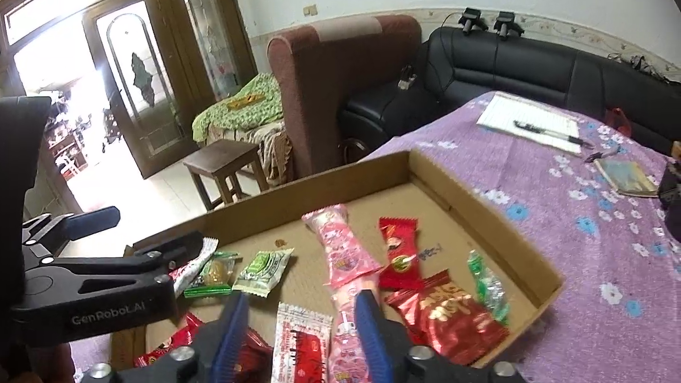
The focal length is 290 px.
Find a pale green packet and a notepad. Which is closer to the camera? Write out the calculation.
Pale green packet: pixel (263, 272), depth ≈ 21.4 cm
Notepad: pixel (535, 122), depth ≈ 35.7 cm
Depths: 21.4 < 35.7
Answer: pale green packet
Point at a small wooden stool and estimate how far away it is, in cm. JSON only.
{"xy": [223, 167], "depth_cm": 119.3}
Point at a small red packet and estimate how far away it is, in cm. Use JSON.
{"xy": [399, 255], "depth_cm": 20.0}
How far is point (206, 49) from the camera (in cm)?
256.1
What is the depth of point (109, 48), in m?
1.925
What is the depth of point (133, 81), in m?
2.244
